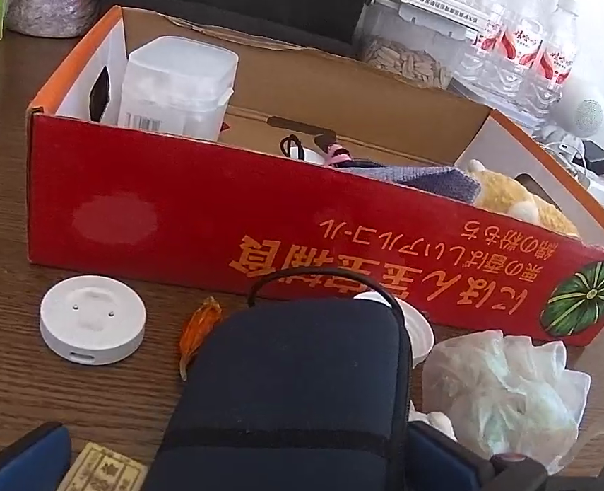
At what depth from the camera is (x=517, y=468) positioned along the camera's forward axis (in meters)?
0.090

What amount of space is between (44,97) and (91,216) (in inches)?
1.99

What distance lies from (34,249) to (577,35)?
737 millimetres

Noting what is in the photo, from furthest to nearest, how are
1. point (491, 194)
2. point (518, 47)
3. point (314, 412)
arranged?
point (518, 47) > point (491, 194) > point (314, 412)

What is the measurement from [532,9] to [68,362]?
2.184 feet

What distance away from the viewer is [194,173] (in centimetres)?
19.0

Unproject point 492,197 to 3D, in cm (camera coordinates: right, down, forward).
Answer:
(10.0, -2.6, 26.4)

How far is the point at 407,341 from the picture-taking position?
0.545 ft

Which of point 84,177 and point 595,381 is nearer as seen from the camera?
point 84,177

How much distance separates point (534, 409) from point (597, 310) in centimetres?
15.5

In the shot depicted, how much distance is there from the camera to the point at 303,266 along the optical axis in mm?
225

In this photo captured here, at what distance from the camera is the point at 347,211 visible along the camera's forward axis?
0.691 feet

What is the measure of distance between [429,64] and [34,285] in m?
0.474

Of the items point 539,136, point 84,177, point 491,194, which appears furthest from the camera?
point 539,136

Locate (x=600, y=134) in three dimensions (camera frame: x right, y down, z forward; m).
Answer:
(0.476, -0.183, 0.728)

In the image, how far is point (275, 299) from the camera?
0.772 ft

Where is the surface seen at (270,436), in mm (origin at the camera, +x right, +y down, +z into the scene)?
(-7, 48, 127)

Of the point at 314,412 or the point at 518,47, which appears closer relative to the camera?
the point at 314,412

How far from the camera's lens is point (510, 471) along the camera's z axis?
0.293ft

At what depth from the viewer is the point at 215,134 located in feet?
0.783

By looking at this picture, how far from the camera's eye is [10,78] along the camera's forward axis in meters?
0.368

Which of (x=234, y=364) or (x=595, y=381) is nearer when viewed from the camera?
(x=234, y=364)

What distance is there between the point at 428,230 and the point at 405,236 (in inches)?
0.41
